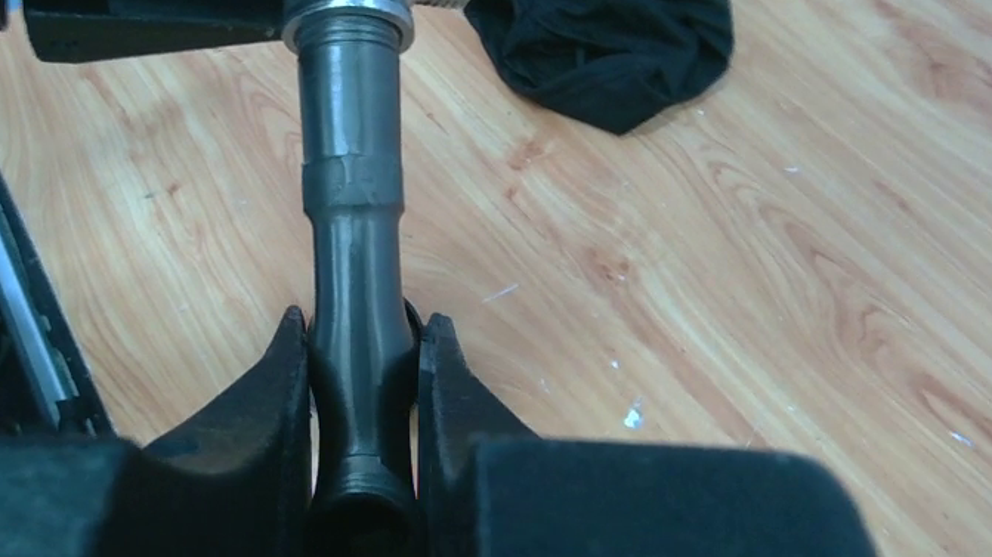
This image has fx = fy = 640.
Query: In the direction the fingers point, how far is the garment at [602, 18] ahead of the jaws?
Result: 29.9 cm
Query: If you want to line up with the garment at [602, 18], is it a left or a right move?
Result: right
